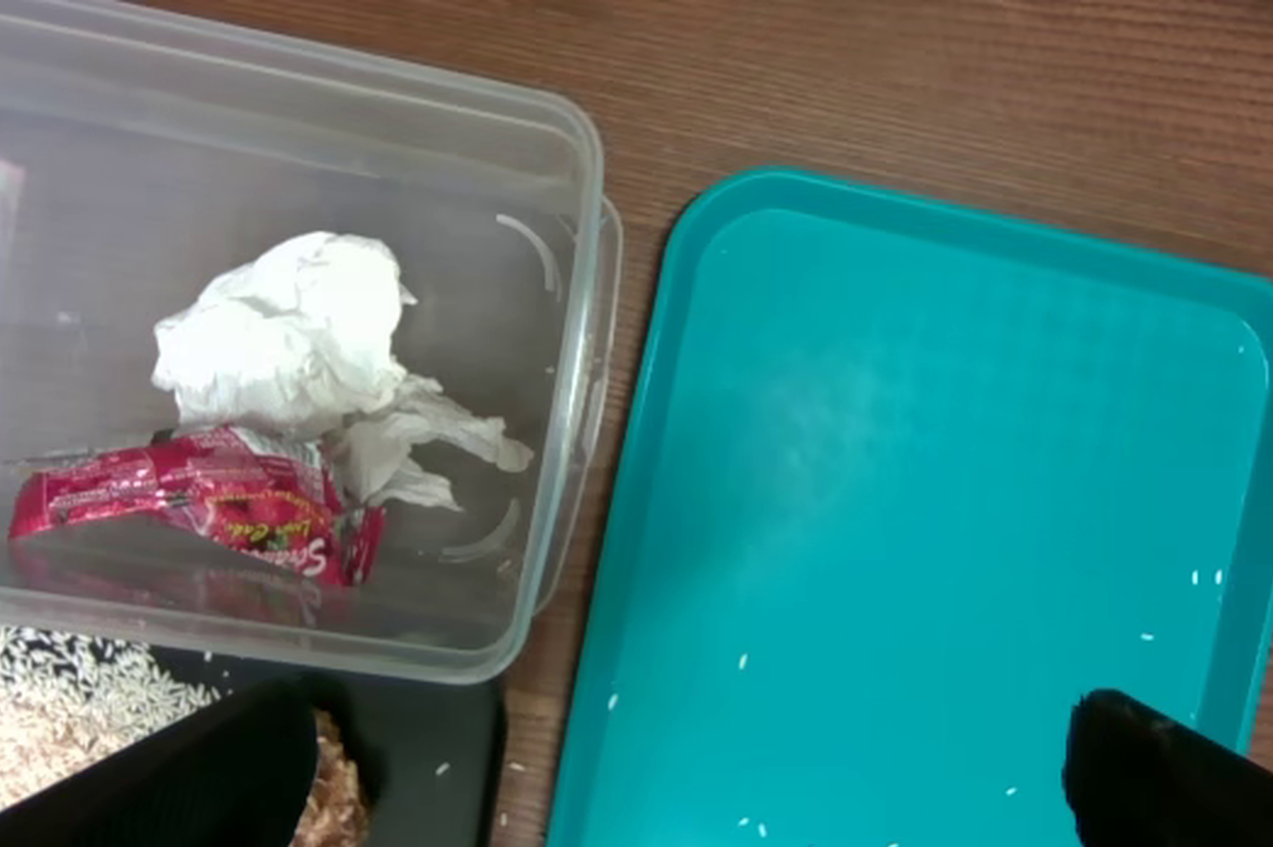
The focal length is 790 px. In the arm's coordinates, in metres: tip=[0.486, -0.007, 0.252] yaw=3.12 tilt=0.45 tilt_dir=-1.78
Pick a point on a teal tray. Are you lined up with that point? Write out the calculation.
Teal tray: pixel (974, 429)
Spot straight below the gripper: (636, 509)
Error right in the image ≈ 0.152 m
Error up in the image ≈ 0.035 m
Image right, in the arm's axes = (cos(yaw), sin(yaw)) = (cos(3.12), sin(3.12)) = (-1.000, 0.022)
Image up, in the arm's axes = (-sin(yaw), cos(yaw)) = (-0.022, -1.000)
Move = error right × image right + error up × image up = 0.152 × (-1.000, 0.022) + 0.035 × (-0.022, -1.000) = (-0.153, -0.032) m
Goal = tip + move = (0.486, -0.007) + (-0.153, -0.032) = (0.333, -0.039) m
Distance to move = √((-0.153)² + (-0.032)²) = 0.156 m
Lined up (within 0.02 m)? 0.156 ≥ 0.02, so no
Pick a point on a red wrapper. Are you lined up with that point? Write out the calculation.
Red wrapper: pixel (234, 485)
Spot straight below the gripper: (636, 509)
Error right in the image ≈ -0.147 m
Error up in the image ≈ 0.013 m
Image right, in the arm's axes = (cos(yaw), sin(yaw)) = (cos(3.12), sin(3.12)) = (-1.000, 0.022)
Image up, in the arm's axes = (-sin(yaw), cos(yaw)) = (-0.022, -1.000)
Move = error right × image right + error up × image up = -0.147 × (-1.000, 0.022) + 0.013 × (-0.022, -1.000) = (0.147, -0.016) m
Goal = tip + move = (0.486, -0.007) + (0.147, -0.016) = (0.633, -0.023) m
Distance to move = √(0.147² + (-0.016)²) = 0.148 m
Lined up (within 0.02 m)? 0.148 ≥ 0.02, so no
